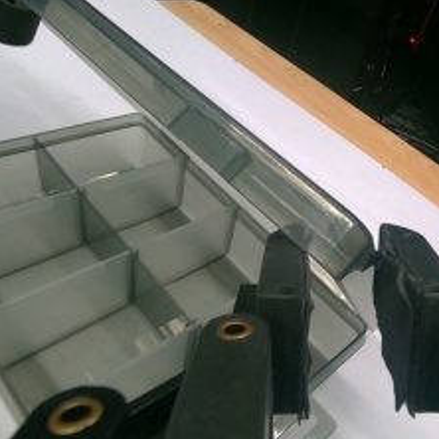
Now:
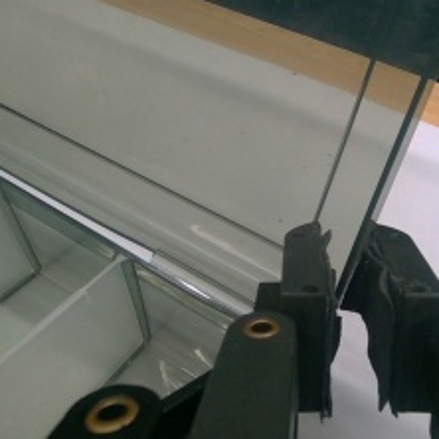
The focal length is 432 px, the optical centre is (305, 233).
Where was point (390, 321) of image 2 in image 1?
on the gripper
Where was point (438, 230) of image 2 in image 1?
out of view
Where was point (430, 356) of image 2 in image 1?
on the gripper
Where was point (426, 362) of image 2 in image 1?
on the gripper
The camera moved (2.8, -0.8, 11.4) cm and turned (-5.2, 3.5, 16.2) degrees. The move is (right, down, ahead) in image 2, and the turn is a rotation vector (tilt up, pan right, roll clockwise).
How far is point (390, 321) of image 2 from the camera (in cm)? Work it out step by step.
Match in image 1: it moves with the camera, so can't triangulate
Depth ~ 7.7 cm
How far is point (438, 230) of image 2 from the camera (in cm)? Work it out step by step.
Match in image 1: out of view, so can't triangulate
Depth ~ 18.8 cm
